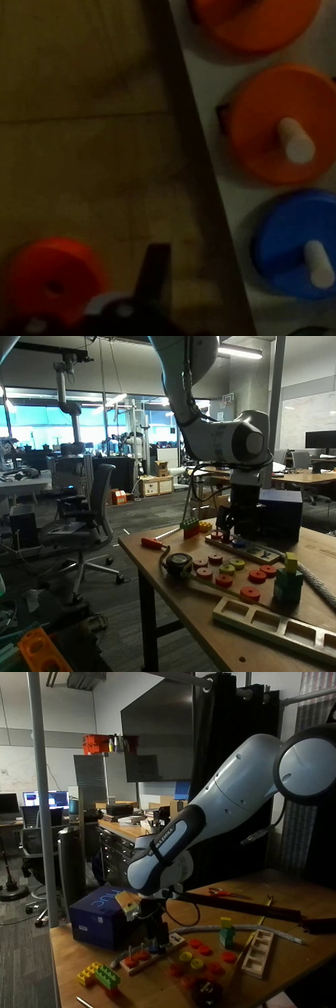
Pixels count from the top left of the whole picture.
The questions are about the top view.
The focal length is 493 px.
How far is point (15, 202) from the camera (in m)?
0.187
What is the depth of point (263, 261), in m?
0.161
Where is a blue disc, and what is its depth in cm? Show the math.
Pixel: (284, 236)
Opposite edges: (294, 296), (329, 192)
Span in the image = √((329 - 294)² + (296 - 192)²) = 110 px
Actual span ≈ 3.7 cm
Depth = focal length · actual span / span in the image = 493 · 3.7 / 110 = 16.6 cm
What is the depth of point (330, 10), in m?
0.143
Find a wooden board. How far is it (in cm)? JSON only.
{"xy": [207, 82], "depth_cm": 15.4}
